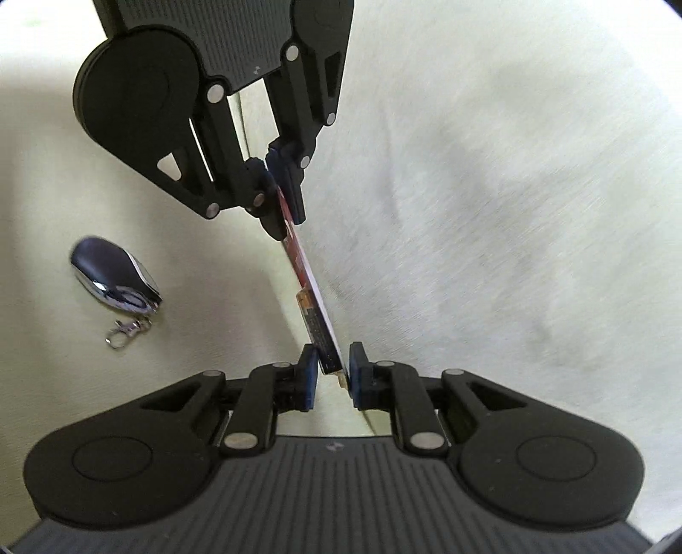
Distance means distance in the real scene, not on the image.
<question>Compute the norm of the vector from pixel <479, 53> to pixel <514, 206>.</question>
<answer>approximately 13.9 cm</answer>
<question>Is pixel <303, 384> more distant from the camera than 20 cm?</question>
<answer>no</answer>
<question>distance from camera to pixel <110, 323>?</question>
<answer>approximately 16.9 cm</answer>
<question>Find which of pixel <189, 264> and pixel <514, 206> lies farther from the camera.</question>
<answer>pixel <189, 264></answer>
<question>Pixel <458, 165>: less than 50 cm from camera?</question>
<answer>yes</answer>
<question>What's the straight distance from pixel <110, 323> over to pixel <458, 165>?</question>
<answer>approximately 27.2 cm</answer>
